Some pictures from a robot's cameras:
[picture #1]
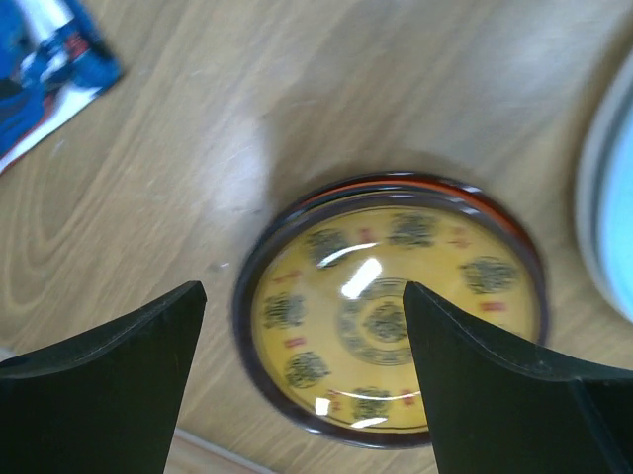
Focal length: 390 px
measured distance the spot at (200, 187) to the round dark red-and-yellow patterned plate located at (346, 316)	10.1 centimetres
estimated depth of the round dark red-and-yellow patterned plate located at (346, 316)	20.1 centimetres
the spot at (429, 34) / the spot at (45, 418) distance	18.1 centimetres
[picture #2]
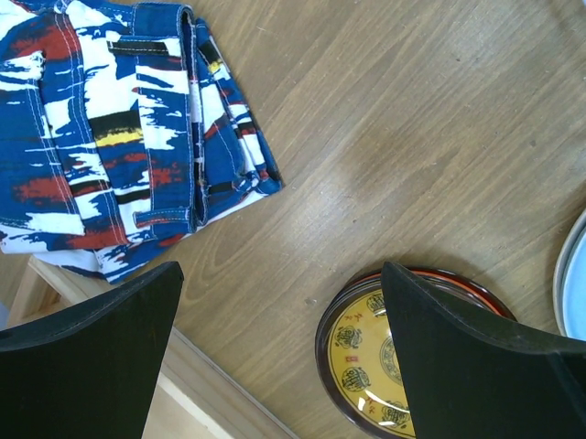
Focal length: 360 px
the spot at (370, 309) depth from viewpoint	28.3 centimetres
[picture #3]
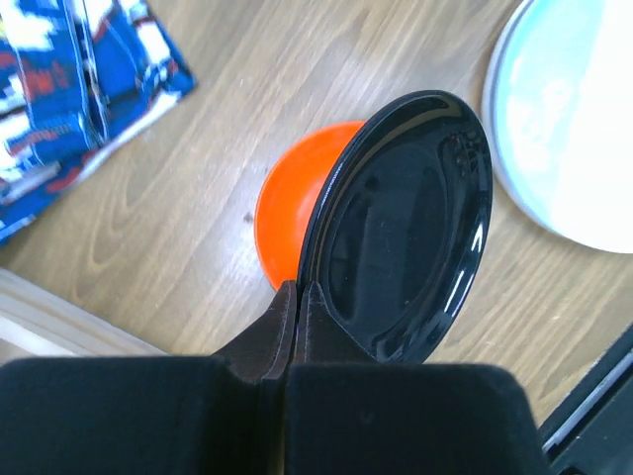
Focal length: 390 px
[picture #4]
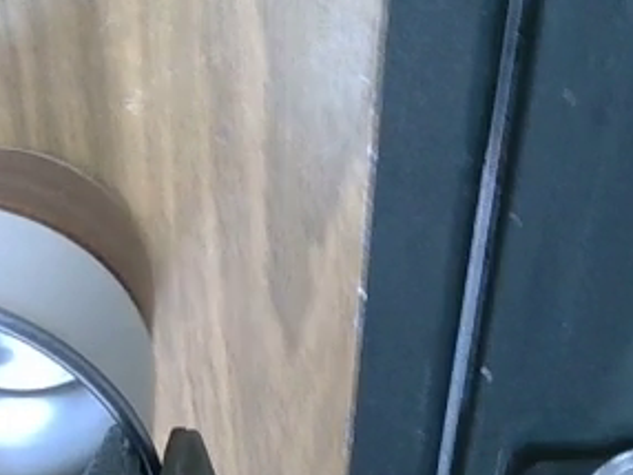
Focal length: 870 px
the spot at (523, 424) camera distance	24.1 centimetres
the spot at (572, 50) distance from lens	19.8 centimetres
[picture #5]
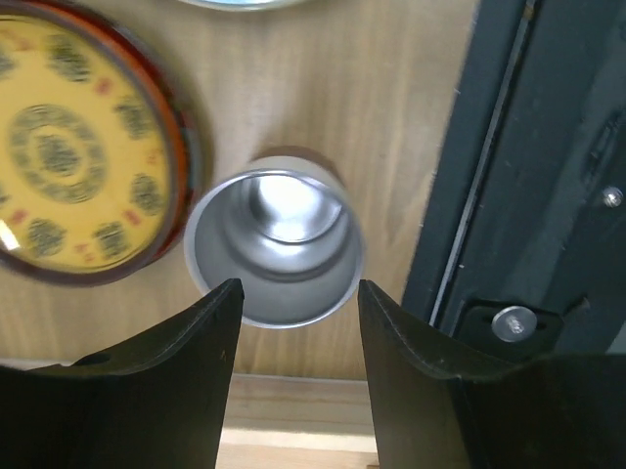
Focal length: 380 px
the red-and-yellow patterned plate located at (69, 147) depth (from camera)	21.1 centimetres
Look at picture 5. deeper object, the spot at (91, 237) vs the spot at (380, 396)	the spot at (91, 237)
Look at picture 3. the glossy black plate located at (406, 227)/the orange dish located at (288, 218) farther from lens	the orange dish
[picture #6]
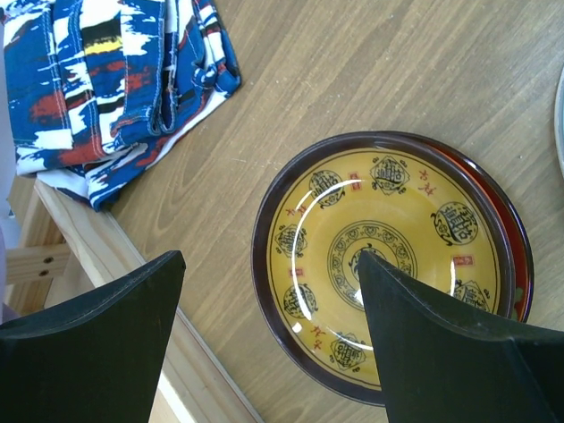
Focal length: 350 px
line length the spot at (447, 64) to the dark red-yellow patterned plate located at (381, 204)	8.8 centimetres
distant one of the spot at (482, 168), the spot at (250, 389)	the spot at (250, 389)
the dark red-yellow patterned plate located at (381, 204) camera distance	20.1 centimetres
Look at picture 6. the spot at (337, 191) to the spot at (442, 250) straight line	6.9 centimetres
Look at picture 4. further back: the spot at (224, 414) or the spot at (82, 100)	the spot at (224, 414)
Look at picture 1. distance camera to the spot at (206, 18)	16.7 centimetres
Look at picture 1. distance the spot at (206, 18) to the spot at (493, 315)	19.3 centimetres
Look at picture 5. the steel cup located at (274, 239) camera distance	25.1 centimetres
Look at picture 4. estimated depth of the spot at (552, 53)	19.8 centimetres
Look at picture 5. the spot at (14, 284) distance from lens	28.0 centimetres
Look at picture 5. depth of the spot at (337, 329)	28.5 centimetres
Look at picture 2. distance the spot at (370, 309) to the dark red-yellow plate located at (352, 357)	4.9 centimetres
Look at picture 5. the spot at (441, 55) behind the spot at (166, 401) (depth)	13.3 centimetres
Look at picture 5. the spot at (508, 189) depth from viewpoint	23.5 centimetres
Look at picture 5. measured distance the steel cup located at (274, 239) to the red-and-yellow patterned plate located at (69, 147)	12.8 centimetres
